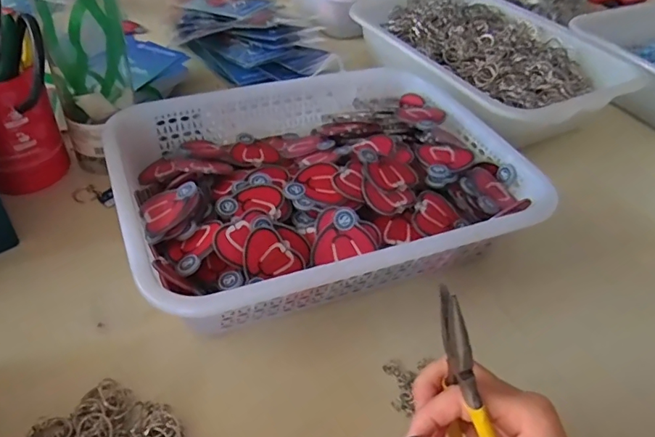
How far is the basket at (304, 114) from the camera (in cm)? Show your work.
Edge pixels: (132, 279), (548, 176)
Real size ≈ 40.1 cm
Size in the image = √((548 - 132)² + (279 - 176)²) = 429 px
Focal length ≈ 490 px
Depth = focal length × real size / size in the image = 490 × 40.1 / 429 = 45.8 cm
